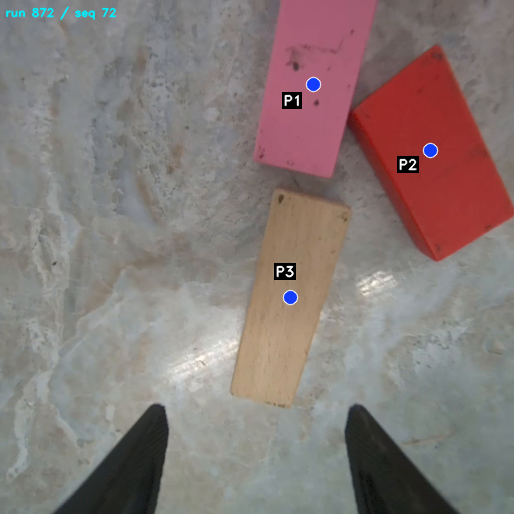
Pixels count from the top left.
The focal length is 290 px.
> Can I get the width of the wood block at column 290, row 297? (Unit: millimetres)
30
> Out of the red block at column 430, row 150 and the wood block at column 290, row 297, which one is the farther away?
wood block
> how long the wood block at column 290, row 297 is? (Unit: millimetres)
92
